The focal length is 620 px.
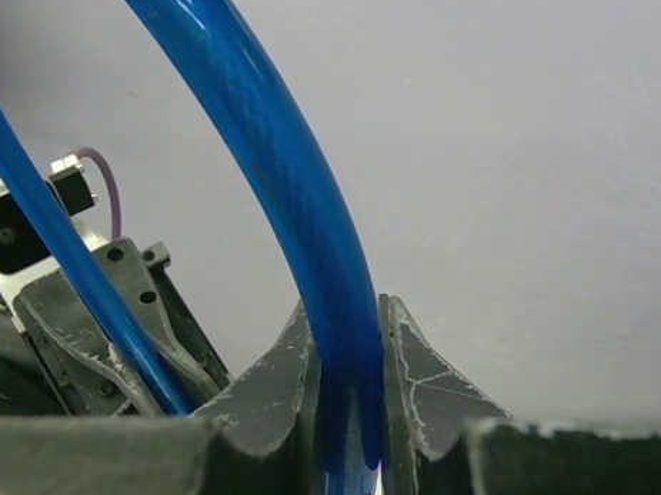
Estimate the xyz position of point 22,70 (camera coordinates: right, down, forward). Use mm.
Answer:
(-310, -179, 634)

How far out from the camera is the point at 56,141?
66.5 centimetres

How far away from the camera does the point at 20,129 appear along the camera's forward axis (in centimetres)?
65.9

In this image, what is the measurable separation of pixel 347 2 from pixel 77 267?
1.486 feet

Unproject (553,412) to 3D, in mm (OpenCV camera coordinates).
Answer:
(292, 216, 793)

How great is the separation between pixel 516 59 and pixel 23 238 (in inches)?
19.29

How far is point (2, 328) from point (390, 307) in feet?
0.984

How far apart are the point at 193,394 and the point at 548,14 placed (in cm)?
52.3

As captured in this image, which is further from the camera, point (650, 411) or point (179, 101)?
point (650, 411)

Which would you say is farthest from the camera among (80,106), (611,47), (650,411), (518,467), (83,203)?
(650,411)

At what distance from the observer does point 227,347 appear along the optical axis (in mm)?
765

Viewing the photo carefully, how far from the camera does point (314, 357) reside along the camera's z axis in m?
0.105

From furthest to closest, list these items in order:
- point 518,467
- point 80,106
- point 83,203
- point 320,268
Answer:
point 80,106
point 83,203
point 320,268
point 518,467

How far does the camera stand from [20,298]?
290 mm

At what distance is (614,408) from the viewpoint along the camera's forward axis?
791 millimetres

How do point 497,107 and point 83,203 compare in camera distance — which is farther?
point 497,107

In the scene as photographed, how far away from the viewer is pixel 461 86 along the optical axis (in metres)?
0.622

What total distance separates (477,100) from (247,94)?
1.894ft

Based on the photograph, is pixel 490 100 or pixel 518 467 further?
pixel 490 100

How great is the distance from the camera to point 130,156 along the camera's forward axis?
0.666m

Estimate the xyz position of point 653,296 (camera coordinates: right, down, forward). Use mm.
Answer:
(387, 58, 717)

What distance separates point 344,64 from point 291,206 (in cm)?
55.2

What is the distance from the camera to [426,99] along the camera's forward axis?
0.629 meters
